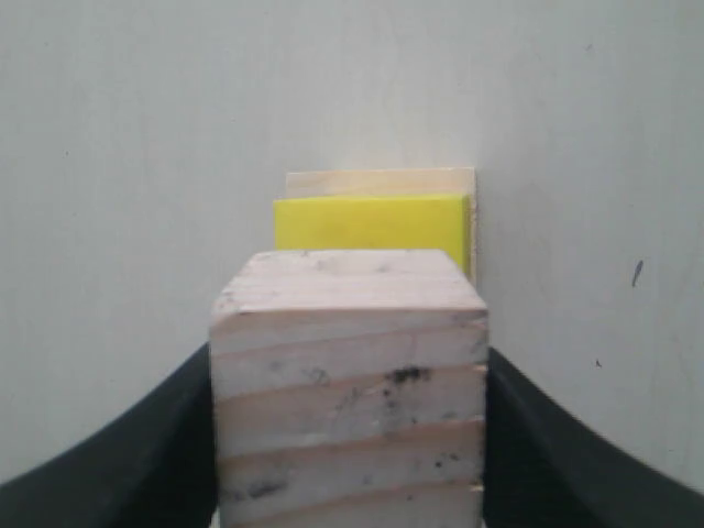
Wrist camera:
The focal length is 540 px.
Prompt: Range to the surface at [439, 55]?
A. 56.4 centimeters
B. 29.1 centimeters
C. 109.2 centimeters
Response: B

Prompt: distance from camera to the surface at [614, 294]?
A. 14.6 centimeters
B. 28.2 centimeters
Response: B

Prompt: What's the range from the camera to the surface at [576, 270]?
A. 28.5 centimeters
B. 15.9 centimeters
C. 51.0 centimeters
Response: A

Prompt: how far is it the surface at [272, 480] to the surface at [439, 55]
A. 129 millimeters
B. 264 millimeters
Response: B

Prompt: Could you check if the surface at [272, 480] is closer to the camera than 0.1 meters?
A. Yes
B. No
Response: A

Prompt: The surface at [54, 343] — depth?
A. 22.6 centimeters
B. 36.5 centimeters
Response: B

